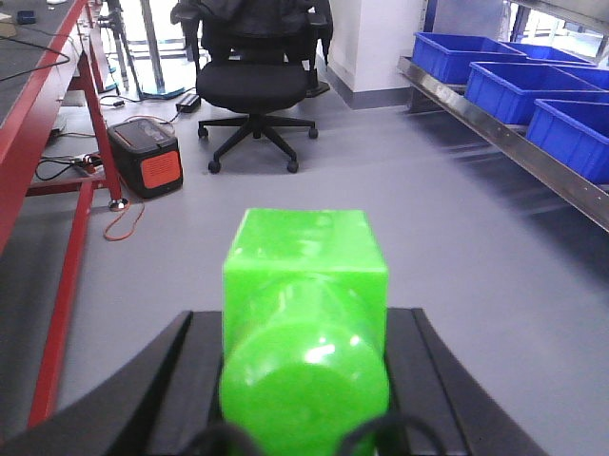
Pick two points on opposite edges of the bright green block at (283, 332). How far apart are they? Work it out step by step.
Actual span ≈ 3.3 cm
Opposite edges: (223, 332), (385, 332)
Span in pixels = 385 - 223 = 162 px
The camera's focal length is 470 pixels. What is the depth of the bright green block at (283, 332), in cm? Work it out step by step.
Depth = focal length · actual span / span in pixels = 470 · 3.3 / 162 = 9.6 cm
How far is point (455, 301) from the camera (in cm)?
160.5
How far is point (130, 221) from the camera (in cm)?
194.3
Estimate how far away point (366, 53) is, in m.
2.65
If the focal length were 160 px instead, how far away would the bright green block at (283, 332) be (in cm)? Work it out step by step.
Depth = focal length · actual span / span in pixels = 160 · 3.3 / 162 = 3.3 cm
